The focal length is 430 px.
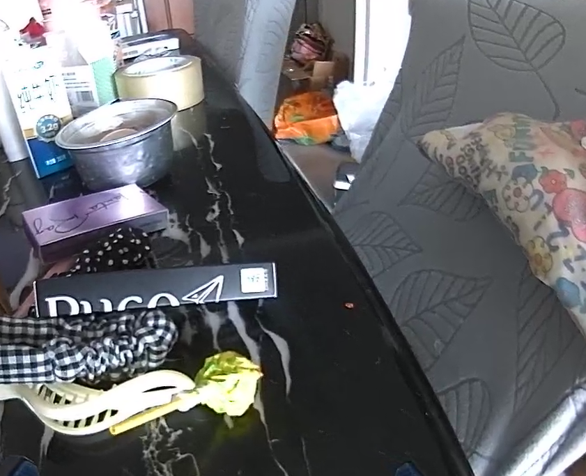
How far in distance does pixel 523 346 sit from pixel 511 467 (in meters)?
0.10

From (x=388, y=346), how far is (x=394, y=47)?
2.01 m

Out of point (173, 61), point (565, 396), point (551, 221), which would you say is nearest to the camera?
point (551, 221)

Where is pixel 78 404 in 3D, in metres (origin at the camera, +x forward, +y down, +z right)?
(0.156, 0.069, -0.091)

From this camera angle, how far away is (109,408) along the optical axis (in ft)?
0.53

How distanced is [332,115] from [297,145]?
0.718 ft

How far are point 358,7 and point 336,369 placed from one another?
197.0cm

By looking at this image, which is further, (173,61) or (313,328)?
(173,61)

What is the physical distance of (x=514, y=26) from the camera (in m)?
0.35

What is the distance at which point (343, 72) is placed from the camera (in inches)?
85.33

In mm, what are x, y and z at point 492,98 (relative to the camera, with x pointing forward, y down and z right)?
(364, -139, 191)

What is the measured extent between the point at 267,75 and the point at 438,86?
0.916 feet

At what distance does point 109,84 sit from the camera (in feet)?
1.53

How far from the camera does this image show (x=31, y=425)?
0.16m

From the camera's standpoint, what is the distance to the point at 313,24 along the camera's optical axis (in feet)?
7.75

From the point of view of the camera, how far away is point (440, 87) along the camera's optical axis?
41.8 centimetres

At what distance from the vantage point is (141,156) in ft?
0.98

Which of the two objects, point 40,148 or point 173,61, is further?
point 173,61

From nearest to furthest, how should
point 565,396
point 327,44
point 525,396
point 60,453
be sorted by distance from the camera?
point 60,453 < point 565,396 < point 525,396 < point 327,44

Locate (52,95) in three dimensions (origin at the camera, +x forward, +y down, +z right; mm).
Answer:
(325, -138, -202)

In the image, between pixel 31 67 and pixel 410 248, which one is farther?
pixel 410 248

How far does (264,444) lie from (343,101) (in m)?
1.88

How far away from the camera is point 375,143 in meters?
0.51
